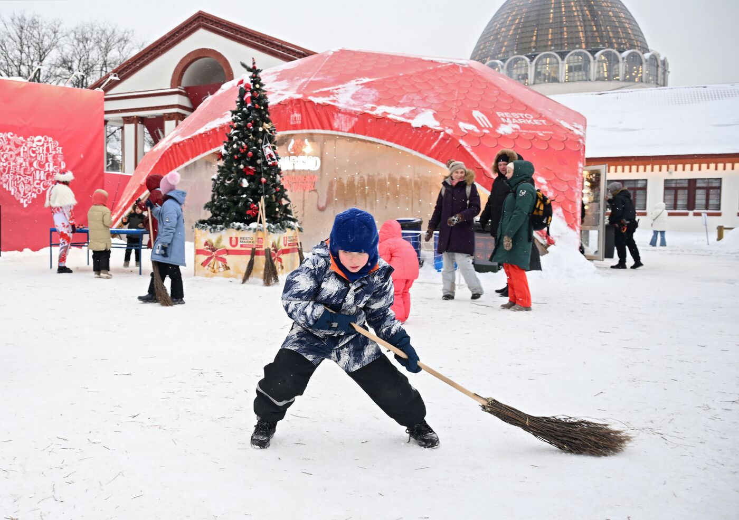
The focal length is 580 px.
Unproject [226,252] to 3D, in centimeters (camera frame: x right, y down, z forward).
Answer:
(-224, -12, 905)

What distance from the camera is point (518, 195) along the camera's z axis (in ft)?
20.8

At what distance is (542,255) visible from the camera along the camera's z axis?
34.0ft

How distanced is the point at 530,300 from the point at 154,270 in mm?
4326

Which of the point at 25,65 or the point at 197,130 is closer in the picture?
the point at 197,130

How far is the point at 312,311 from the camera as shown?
2.56 meters

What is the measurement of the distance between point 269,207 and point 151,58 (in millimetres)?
20196

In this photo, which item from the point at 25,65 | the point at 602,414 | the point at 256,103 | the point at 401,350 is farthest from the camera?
the point at 25,65

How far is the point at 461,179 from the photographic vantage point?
7.11 m

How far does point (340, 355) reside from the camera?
2717 mm

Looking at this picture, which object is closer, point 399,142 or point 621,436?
point 621,436

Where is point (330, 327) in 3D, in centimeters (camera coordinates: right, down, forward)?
(-17, 30, 258)

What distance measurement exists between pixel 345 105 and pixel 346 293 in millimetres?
9834

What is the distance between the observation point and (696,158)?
74.7 feet

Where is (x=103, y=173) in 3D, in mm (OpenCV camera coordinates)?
(-6014, -1943, 13102)

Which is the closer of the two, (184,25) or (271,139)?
(271,139)

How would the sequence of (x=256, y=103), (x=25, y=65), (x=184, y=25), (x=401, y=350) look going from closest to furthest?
(x=401, y=350), (x=256, y=103), (x=184, y=25), (x=25, y=65)

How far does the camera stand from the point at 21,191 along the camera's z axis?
39.1ft

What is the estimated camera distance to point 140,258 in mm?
9688

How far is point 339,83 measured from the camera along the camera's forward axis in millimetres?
12508

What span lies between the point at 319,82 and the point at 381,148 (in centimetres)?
211

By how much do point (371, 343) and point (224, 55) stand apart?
23.9 metres

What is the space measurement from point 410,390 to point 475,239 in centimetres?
716
